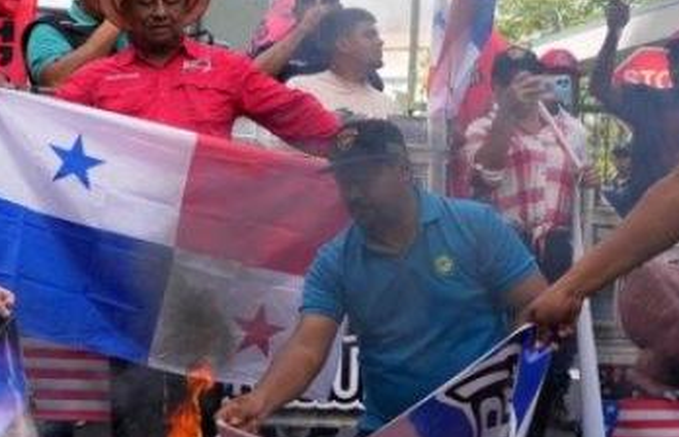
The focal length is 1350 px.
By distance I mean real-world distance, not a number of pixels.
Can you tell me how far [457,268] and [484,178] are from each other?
7.20ft

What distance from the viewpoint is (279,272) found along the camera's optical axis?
502cm

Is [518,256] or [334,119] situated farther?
[334,119]

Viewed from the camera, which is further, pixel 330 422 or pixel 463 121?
pixel 463 121

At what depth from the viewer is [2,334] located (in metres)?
3.48

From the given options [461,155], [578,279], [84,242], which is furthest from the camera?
[461,155]

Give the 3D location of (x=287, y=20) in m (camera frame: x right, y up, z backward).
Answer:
(-0.33, 1.24, -8.47)

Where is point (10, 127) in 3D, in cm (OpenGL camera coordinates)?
(-120, 33, -485)

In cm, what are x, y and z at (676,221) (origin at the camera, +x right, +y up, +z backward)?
(84, -1, -349)

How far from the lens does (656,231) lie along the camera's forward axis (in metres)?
3.49

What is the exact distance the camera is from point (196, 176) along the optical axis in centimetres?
493

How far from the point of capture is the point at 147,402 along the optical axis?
16.5 ft

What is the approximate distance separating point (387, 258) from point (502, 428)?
0.72m

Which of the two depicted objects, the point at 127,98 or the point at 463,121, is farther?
the point at 463,121

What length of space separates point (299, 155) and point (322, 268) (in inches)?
48.7

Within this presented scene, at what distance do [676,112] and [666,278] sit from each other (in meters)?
0.89

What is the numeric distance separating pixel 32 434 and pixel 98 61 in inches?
79.5

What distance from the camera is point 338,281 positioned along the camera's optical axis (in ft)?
12.9

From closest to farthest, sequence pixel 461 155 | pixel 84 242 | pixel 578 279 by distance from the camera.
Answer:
pixel 578 279
pixel 84 242
pixel 461 155

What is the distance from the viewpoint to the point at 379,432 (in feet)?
11.3

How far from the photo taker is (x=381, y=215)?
383 cm

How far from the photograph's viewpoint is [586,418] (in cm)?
507

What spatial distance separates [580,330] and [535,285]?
61.0 inches
